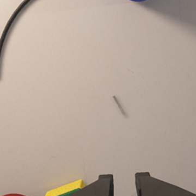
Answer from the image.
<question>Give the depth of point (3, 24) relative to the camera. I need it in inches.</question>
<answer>Roughly 15.3 inches</answer>
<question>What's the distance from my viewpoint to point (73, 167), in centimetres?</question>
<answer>Roughly 41.2 centimetres</answer>
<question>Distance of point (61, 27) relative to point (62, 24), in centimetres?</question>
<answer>Roughly 0.5 centimetres</answer>
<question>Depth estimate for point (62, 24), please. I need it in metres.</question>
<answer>Roughly 0.382 metres</answer>
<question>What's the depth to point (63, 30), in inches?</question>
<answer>Roughly 15.1 inches</answer>
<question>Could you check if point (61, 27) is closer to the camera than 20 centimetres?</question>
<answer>No</answer>
